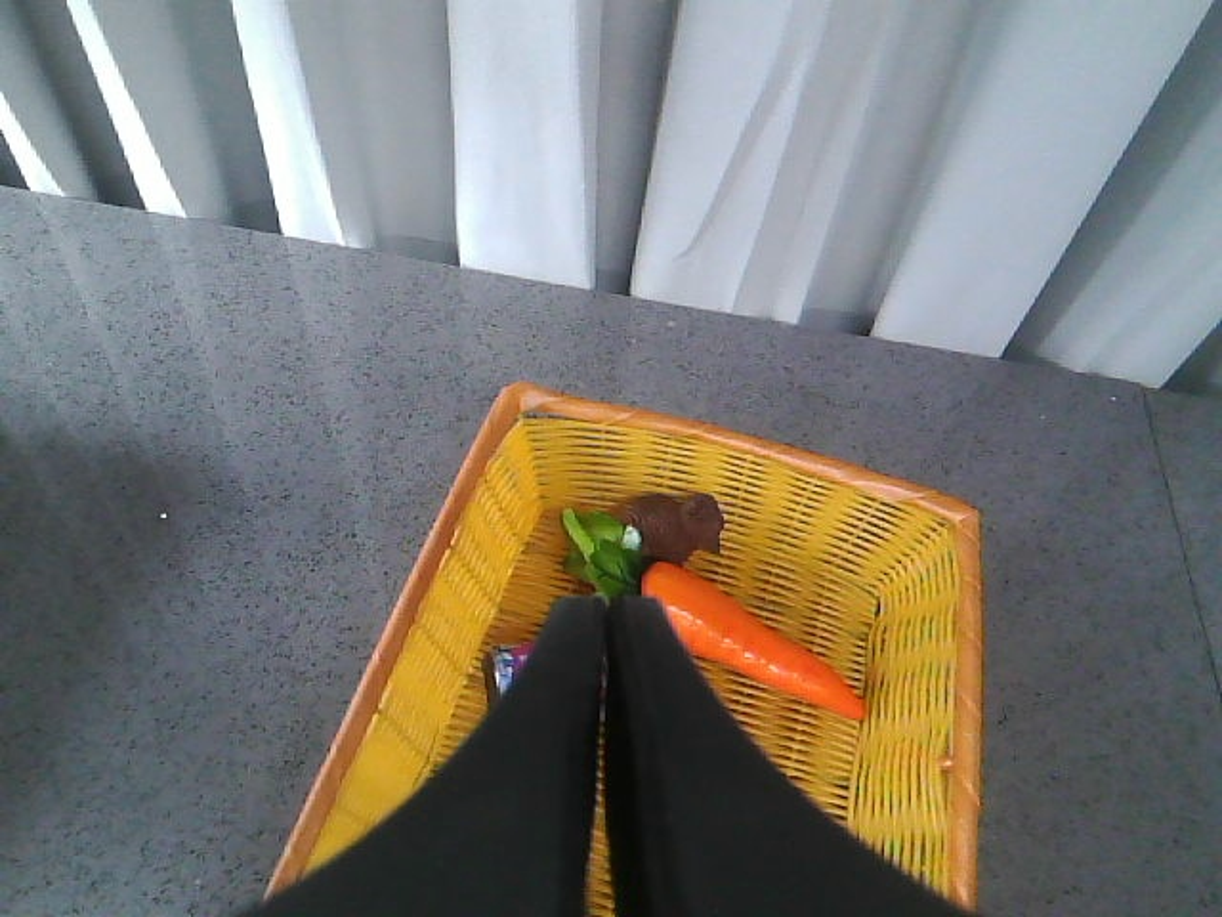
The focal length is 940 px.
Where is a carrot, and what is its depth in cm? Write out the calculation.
Position in the image: (718, 631)
Edge pixels: (644, 578), (837, 712)
Apparent size = √((837 − 644)² + (712 − 578)²) = 235 px
True size ≈ 12.5 cm
Distance = focal length × true size / apparent size = 940 × 12.5 / 235 = 50.0 cm
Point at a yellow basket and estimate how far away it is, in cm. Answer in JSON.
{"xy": [854, 558], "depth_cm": 55.7}
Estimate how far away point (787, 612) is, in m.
0.54
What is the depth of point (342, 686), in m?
0.51
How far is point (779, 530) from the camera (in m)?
0.56
